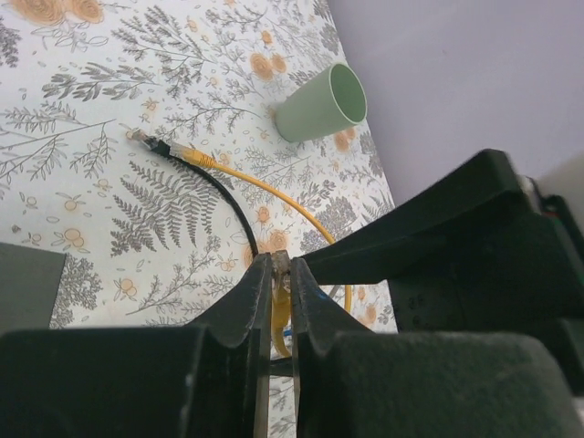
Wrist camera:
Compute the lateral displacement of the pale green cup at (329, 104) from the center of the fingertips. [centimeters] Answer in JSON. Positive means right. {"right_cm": 5.1}
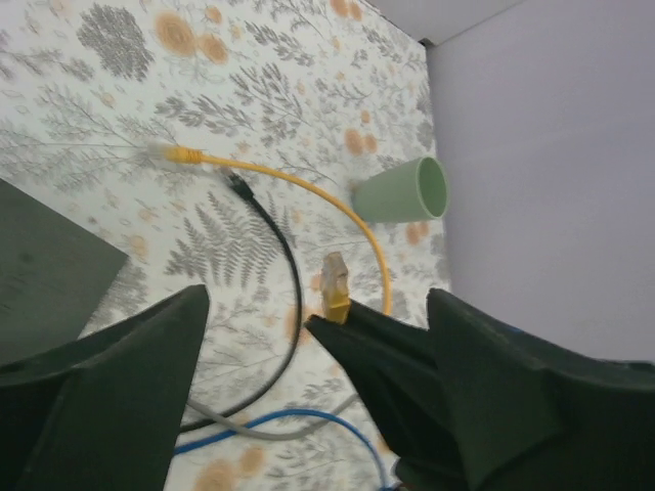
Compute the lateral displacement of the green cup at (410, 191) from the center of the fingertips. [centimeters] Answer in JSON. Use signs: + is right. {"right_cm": 10.5}
